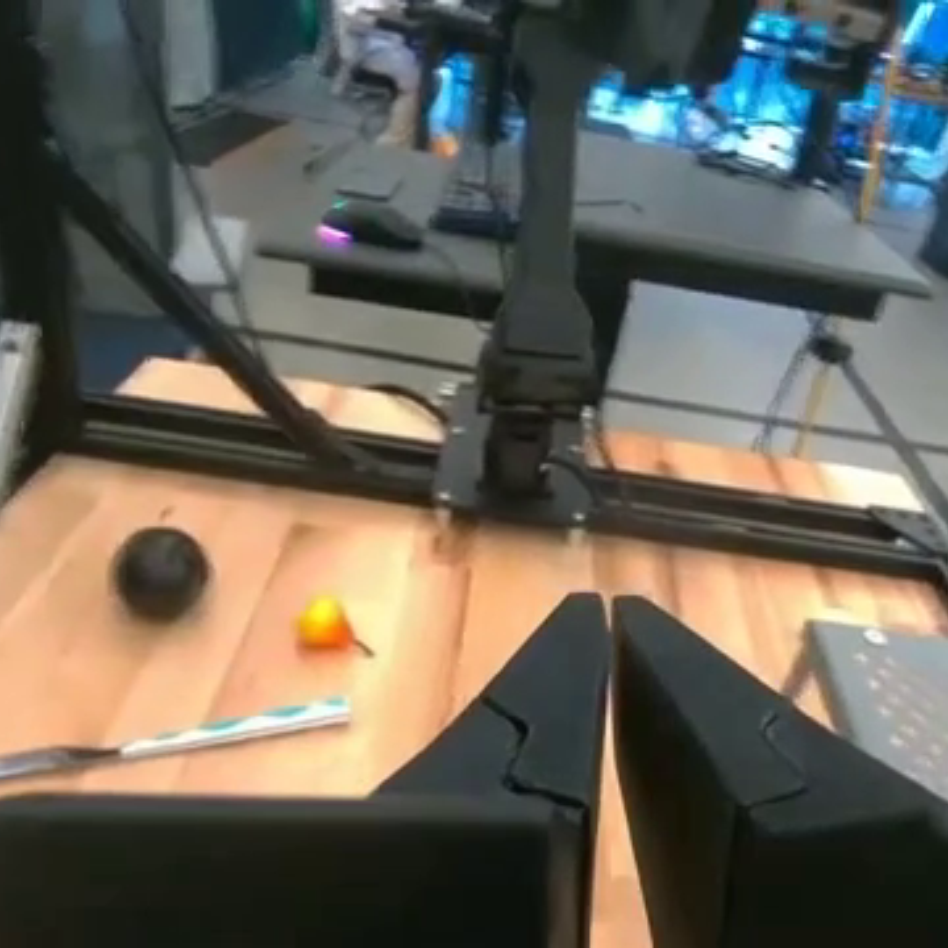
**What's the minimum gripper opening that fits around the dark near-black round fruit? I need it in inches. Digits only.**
2.2

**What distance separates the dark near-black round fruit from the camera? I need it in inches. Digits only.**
20.6

